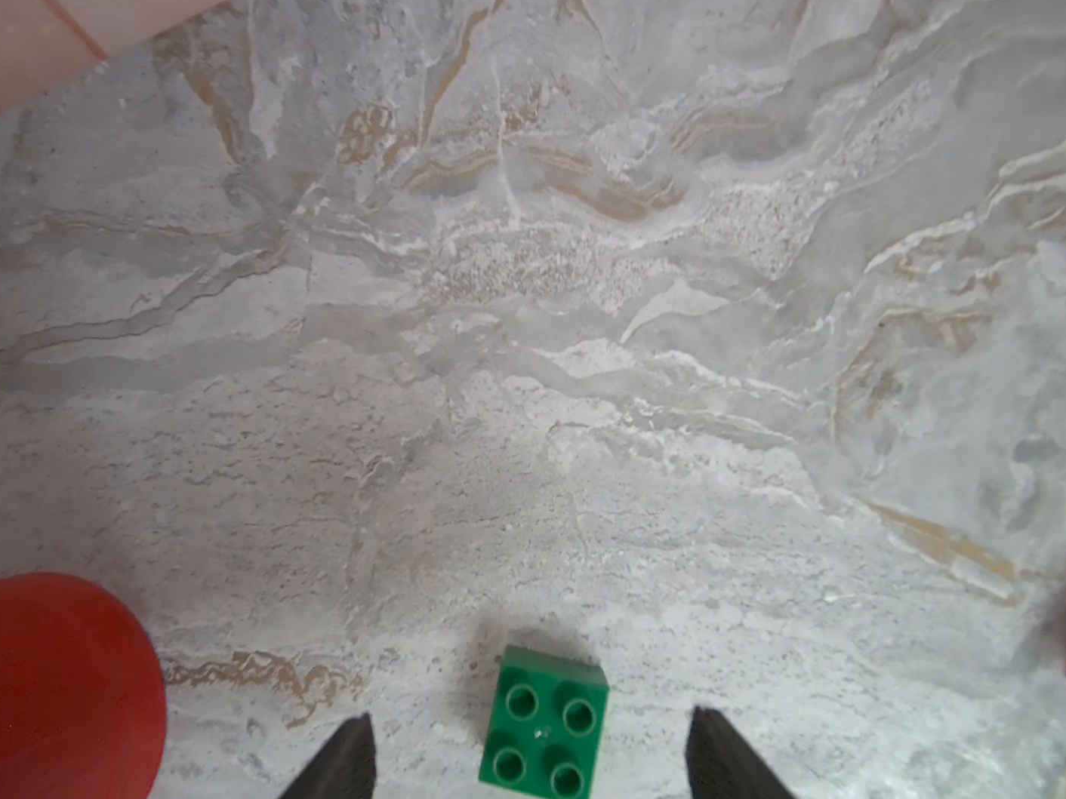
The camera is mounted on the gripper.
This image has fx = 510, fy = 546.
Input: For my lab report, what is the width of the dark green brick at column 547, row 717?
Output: 3.0 centimetres
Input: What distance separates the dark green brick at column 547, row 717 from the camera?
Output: 14.2 centimetres
